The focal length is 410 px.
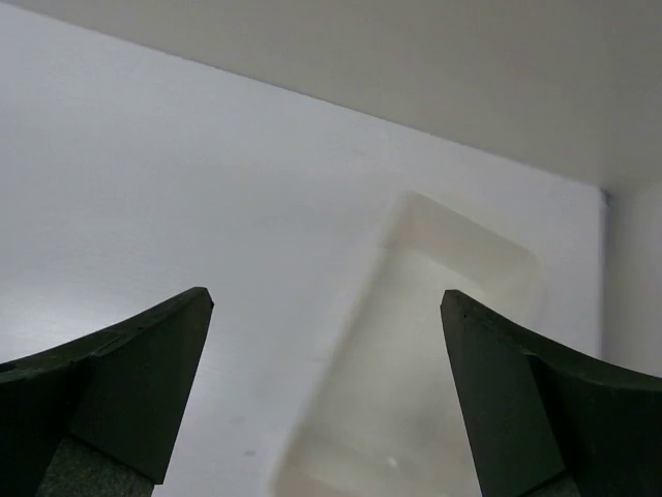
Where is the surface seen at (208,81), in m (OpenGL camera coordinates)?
(-0.150, 0.186, -0.458)

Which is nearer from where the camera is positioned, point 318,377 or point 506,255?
point 318,377

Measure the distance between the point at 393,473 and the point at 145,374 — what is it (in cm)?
33.0

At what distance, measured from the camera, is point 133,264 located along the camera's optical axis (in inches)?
15.20

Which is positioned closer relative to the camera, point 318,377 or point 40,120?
point 318,377

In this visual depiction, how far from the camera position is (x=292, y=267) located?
40.8 cm

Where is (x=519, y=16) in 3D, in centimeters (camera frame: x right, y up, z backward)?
(14.3, 18.3, -32.1)

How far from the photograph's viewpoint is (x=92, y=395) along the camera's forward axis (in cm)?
8.1

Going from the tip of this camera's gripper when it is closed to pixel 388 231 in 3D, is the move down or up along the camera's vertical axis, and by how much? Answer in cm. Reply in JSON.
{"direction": "up", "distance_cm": 3.4}

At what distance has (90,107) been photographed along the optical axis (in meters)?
0.43

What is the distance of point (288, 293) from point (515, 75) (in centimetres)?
30.0

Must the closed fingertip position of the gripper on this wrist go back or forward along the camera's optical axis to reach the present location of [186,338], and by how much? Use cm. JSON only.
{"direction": "back", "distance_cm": 2.1}

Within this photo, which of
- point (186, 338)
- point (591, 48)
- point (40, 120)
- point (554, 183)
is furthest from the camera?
point (554, 183)

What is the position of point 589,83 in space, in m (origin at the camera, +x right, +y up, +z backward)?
(0.227, 0.148, -0.366)

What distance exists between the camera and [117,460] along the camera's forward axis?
0.09m

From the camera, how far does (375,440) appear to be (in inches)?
14.63

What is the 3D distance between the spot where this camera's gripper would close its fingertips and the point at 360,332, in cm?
26.0

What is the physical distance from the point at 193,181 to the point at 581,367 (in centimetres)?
40.6

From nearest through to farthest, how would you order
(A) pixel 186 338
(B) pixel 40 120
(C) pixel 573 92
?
1. (A) pixel 186 338
2. (C) pixel 573 92
3. (B) pixel 40 120

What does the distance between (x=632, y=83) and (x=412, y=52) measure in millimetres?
196

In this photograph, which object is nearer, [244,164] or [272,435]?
[272,435]

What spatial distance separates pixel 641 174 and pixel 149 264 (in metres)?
0.54

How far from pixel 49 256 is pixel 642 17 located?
1.752 feet

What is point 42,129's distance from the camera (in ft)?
1.35

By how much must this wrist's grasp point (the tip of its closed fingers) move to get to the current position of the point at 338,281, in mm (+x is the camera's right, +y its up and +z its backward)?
(4, -17, -262)

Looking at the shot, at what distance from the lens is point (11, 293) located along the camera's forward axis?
362mm

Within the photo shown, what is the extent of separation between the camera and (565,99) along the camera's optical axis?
39.1 centimetres
